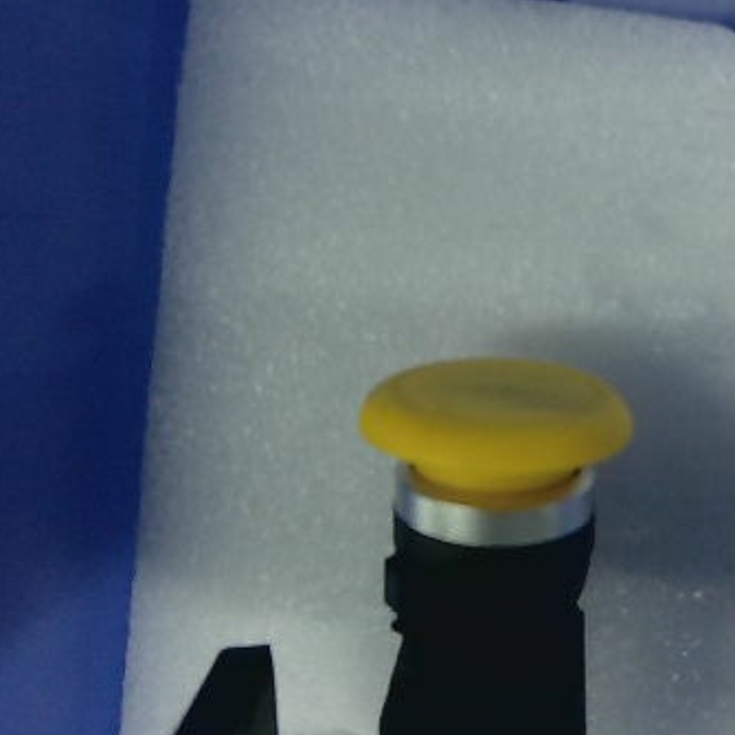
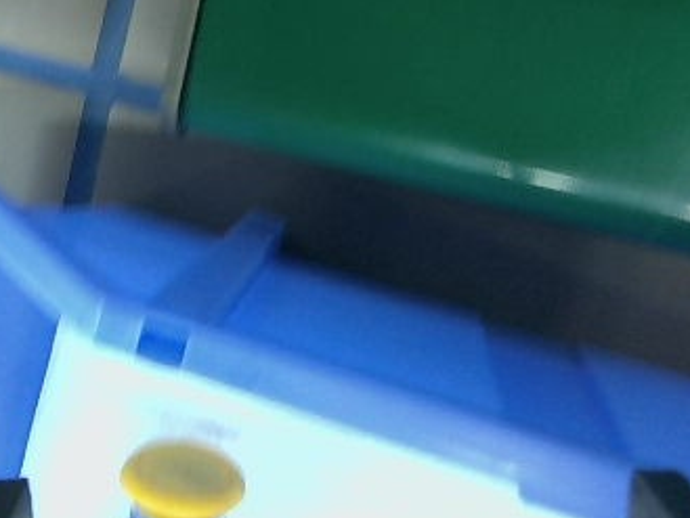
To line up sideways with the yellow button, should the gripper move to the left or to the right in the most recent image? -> Left
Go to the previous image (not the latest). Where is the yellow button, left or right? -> Right
